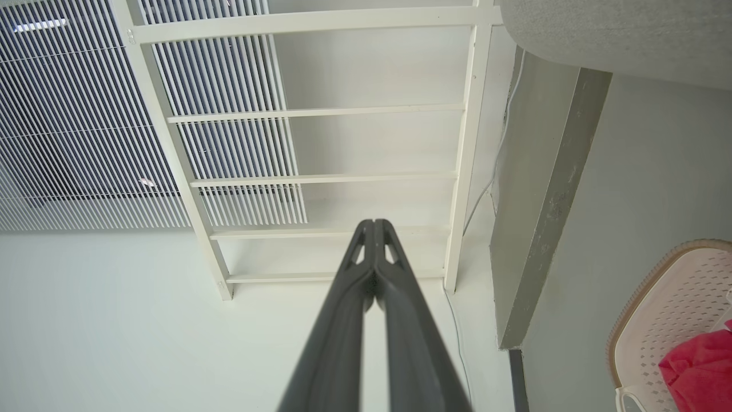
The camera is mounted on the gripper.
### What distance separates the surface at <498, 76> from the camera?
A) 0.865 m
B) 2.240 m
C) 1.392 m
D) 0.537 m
A) 0.865 m

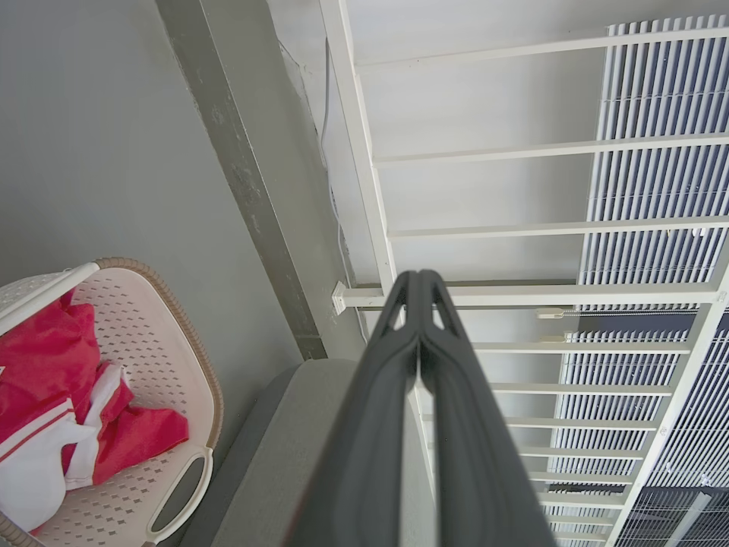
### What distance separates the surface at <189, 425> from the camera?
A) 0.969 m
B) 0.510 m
B) 0.510 m

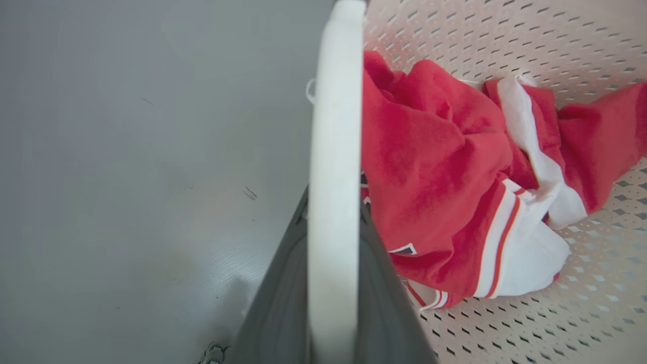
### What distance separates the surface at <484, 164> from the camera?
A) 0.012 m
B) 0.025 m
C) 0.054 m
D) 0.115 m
D) 0.115 m

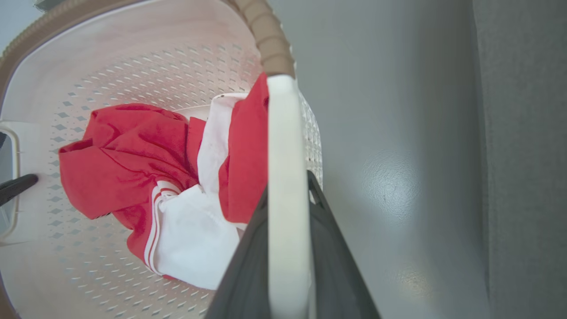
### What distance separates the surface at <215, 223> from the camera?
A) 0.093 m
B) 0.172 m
B) 0.172 m

